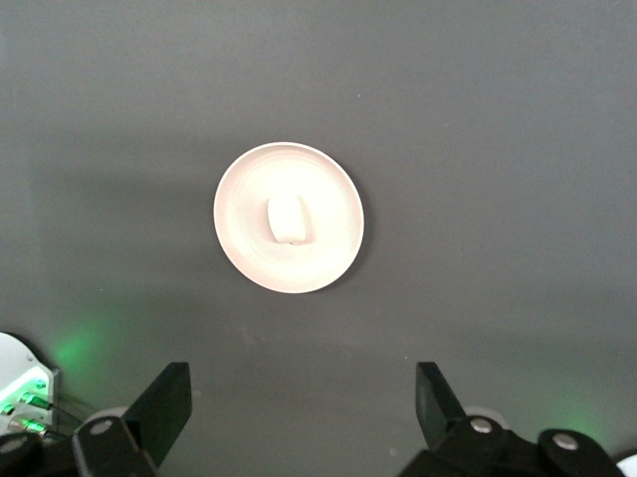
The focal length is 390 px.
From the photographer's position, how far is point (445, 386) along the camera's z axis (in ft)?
0.423

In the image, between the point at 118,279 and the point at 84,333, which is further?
the point at 84,333

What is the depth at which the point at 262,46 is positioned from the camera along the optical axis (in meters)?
0.459

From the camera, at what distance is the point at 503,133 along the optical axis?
44.2 centimetres

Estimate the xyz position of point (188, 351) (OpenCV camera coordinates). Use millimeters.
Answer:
(-209, 176, 605)

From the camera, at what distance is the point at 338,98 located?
1.514ft

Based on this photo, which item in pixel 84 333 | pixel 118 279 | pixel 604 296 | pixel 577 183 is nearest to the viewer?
pixel 577 183

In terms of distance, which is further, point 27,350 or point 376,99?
point 27,350

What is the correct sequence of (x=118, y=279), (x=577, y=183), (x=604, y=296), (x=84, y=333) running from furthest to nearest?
(x=84, y=333) → (x=118, y=279) → (x=604, y=296) → (x=577, y=183)

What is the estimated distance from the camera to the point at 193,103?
0.492 m

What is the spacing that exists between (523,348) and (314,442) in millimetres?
349

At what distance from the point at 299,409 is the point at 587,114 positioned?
0.552m

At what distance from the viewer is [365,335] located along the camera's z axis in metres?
0.544

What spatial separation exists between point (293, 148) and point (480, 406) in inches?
17.48

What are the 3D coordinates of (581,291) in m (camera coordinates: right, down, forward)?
(0.326, 0.065, 0.477)

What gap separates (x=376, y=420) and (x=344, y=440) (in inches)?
2.58

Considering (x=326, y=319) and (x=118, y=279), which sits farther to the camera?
(x=118, y=279)

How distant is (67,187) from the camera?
558mm

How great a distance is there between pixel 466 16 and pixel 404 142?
14.7 centimetres

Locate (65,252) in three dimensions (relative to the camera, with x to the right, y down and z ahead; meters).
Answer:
(-0.397, 0.020, 0.592)

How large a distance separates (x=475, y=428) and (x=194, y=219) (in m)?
0.494

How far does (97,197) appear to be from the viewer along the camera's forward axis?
55.4cm

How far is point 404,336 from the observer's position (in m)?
0.534
